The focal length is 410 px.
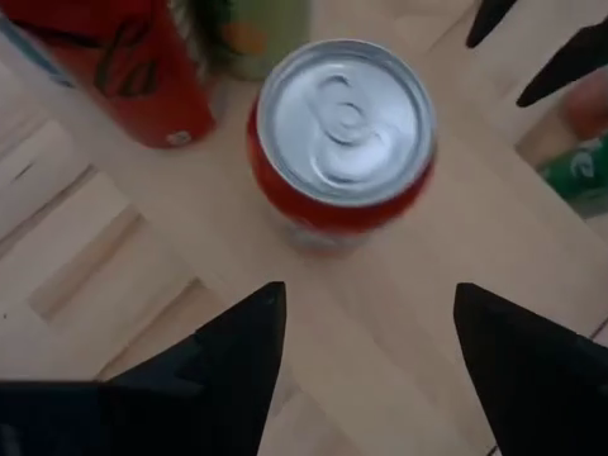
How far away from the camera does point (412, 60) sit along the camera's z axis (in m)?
0.256

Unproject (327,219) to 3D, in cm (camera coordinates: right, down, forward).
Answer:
(0.8, -0.3, 13.1)

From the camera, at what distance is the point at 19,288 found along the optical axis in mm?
373

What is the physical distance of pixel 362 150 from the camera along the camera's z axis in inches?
4.87

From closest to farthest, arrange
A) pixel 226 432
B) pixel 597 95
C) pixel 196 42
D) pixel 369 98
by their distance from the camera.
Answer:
pixel 226 432, pixel 369 98, pixel 196 42, pixel 597 95

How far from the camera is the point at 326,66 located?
0.126 m

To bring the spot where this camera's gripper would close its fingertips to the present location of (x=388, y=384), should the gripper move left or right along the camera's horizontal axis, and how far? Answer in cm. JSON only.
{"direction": "right", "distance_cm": 2.8}

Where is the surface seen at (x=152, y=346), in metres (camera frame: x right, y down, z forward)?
(-0.131, 0.103, 0.366)

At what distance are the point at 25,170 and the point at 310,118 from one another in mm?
365

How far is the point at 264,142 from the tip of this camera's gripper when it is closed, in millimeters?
57

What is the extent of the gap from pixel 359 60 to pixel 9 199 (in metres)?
0.380

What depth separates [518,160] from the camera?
24.7 centimetres

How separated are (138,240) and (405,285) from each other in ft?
0.833

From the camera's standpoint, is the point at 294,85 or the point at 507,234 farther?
the point at 507,234

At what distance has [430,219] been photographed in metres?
0.240

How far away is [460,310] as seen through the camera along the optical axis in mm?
100

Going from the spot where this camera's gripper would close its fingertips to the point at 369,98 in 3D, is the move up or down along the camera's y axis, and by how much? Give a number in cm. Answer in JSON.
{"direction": "up", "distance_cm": 6.0}

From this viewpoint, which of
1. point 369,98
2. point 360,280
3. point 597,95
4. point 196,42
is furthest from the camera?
point 597,95

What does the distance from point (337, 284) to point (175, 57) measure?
139 millimetres

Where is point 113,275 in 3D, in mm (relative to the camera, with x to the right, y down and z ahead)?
(-167, 42, 374)

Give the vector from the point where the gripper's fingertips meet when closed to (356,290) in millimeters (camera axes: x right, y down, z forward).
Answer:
(12, 16, 124)

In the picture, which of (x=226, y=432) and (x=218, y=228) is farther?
(x=218, y=228)

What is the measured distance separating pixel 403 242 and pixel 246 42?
13.8cm

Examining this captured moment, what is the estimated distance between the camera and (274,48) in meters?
0.224

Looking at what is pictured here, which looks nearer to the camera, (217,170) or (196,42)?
(196,42)

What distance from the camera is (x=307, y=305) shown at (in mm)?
231

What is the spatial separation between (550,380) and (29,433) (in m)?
0.070
